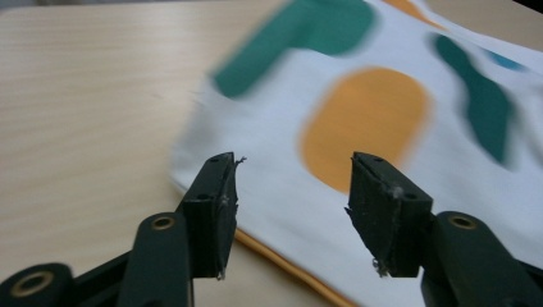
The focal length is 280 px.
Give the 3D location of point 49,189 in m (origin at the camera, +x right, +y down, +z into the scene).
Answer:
(-0.139, 0.023, 0.172)

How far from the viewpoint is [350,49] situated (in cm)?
32.2

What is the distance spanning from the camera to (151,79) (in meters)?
0.254

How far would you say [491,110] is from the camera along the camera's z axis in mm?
275

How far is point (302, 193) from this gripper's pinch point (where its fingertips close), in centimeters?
7.6

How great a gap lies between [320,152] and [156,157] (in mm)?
120

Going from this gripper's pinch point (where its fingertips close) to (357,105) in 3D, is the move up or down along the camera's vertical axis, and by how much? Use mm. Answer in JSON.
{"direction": "up", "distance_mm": 52}

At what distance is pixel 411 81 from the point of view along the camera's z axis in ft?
0.961

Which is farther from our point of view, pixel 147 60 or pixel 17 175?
pixel 147 60

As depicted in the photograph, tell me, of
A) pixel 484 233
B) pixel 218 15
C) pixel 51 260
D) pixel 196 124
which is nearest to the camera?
pixel 484 233

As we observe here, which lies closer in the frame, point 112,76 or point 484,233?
point 484,233

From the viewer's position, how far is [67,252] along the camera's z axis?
0.150 metres

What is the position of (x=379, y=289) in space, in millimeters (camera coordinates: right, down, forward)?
(61, 77, 156)

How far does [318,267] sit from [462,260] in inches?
4.35

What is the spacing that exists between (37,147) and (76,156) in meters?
0.028

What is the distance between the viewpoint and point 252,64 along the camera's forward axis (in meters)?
0.280

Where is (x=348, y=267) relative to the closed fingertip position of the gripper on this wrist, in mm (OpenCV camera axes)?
(35, 59, 47)

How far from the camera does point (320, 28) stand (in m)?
0.344

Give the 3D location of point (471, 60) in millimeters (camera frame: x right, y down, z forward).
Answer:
(248, -115, 341)

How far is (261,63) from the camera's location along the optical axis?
0.284 meters

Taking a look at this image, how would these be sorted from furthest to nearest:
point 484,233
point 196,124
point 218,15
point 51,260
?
point 218,15
point 196,124
point 51,260
point 484,233

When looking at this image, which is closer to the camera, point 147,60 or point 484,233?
point 484,233

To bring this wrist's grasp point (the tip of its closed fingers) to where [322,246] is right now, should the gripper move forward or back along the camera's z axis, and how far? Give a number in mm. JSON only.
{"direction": "forward", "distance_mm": 52}

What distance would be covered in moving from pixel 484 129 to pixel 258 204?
0.225 m

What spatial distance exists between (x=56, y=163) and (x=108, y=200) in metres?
0.049

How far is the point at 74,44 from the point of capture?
10.86 inches

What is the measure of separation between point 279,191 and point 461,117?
201 millimetres
